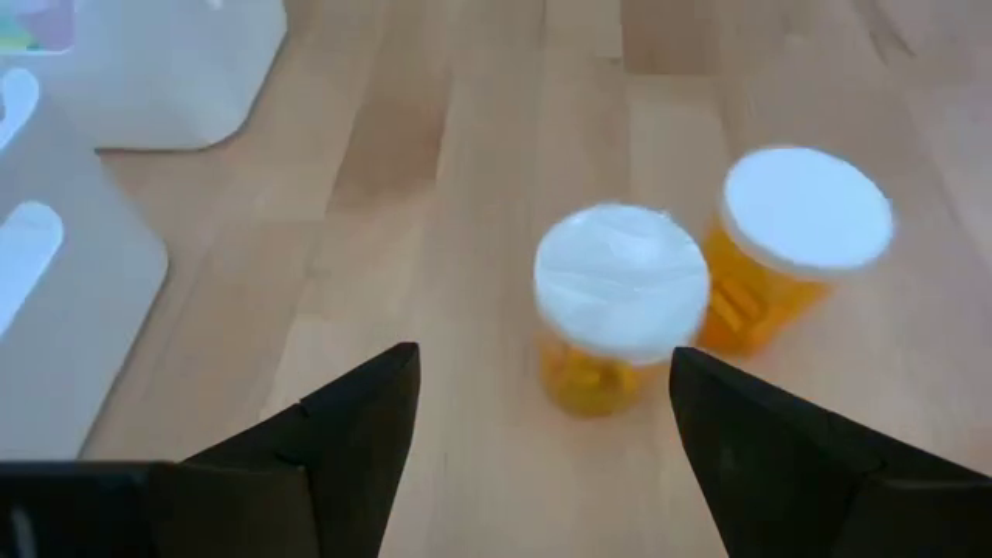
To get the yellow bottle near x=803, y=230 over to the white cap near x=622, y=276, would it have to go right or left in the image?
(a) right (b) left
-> (b)
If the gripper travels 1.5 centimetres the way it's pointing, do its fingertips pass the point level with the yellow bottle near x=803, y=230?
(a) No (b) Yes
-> (a)
